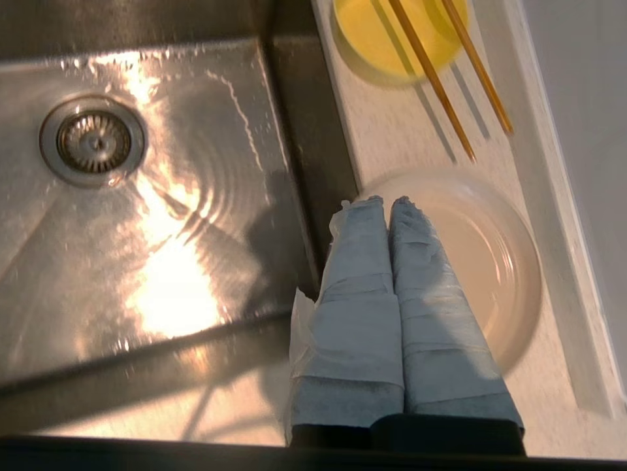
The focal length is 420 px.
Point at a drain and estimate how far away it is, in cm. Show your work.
Position in the image: (93, 131)
Edges: (92, 96), (92, 187)
Size in the image = 187 - 96 = 91 px
True size: about 12.0 cm
Distance from the camera = focal length * true size / size in the image = 420 * 12.0 / 91 = 55.4 cm
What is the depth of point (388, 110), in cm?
39.9
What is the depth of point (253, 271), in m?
0.57
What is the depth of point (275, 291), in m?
0.56
